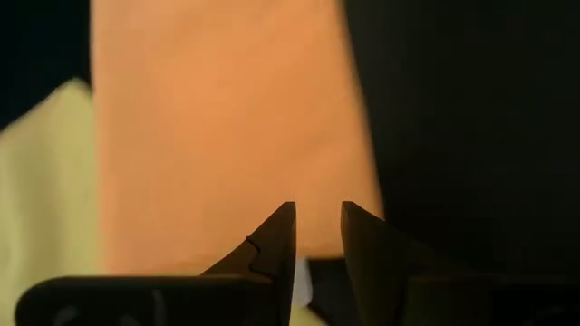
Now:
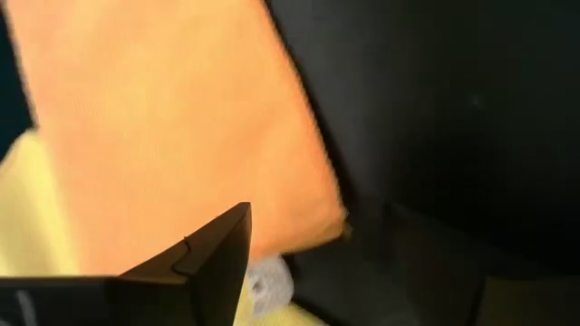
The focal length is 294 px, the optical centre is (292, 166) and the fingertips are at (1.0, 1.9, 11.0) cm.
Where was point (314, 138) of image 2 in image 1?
[365, 155]
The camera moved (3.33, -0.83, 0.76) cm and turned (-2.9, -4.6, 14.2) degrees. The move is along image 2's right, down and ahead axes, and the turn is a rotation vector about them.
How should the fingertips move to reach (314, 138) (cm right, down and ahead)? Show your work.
In image 1: (365, 155)
Lens distortion: small
Corrected for the turn = (365, 155) rotated by (2.9, 4.6, -14.2) degrees = (384, 119)
Parallax in x = 384 − 314 = 70 px
Pixels from centre = 384 − 292 = 92 px
Depth = (focal length × move right − pixels from centre × move ahead) / parallax = (294 × 3.33 − 92 × 0.76) / 70 = (979.02 − 69.92) / 70 = 909.1 / 70 = 13.0 cm
Right of the camera = (x − centre x) × depth / focal length = (314 − 292) × 13.0 / 294 = 1.0 cm
Down from the camera = (y − centre y) × depth / focal length = (138 − 166) × 13.0 / 294 = -1.2 cm
Offset = (right, down, depth) − fingertips = (1.0, -1.2, 13.0) − (1.0, 1.9, 11.0) = (0.0, -3.1, 2.0) cm
Between the fingers? no
